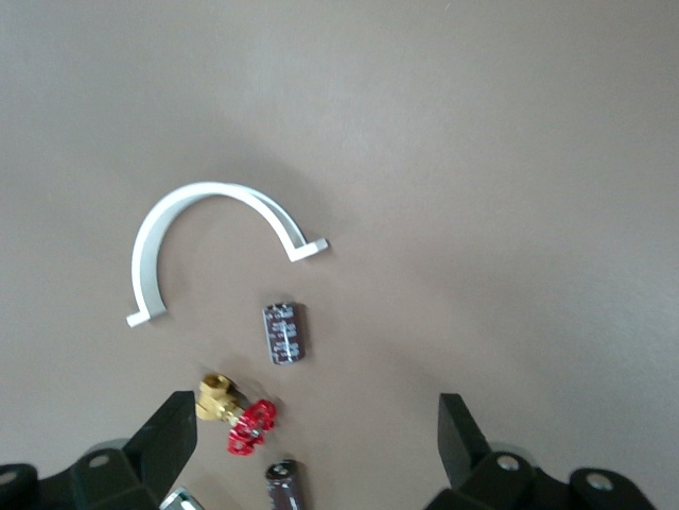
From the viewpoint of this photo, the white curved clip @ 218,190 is 13 inches away.
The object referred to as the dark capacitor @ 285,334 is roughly 2 inches long.
